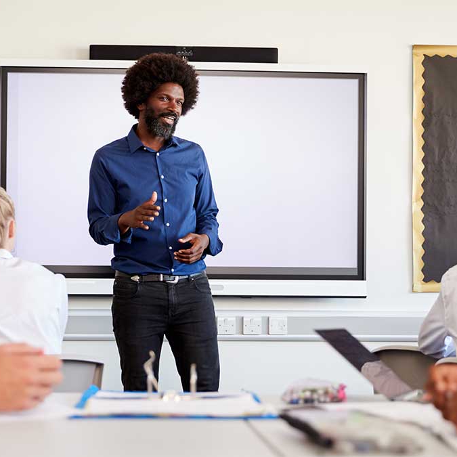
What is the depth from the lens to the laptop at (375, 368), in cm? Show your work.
Opposite edges: (322, 329), (410, 399)
Actual span parallel to the image plane ~ 24.7 cm
Span in pixels = sqrt((410 - 322)**2 + (399 - 329)**2) = 112 px
Focal length ~ 750 px
Distance from the camera = focal length * actual span / span in pixels = 750 * 24.7 / 112 = 165.4 cm
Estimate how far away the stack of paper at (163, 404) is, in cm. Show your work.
Opposite edges: (75, 404), (270, 405)
Actual span parallel to the image plane ~ 35.7 cm
Span in pixels = sqrt((270 - 75)**2 + (405 - 404)**2) = 195 px
Distance from the camera = focal length * actual span / span in pixels = 750 * 35.7 / 195 = 137.3 cm
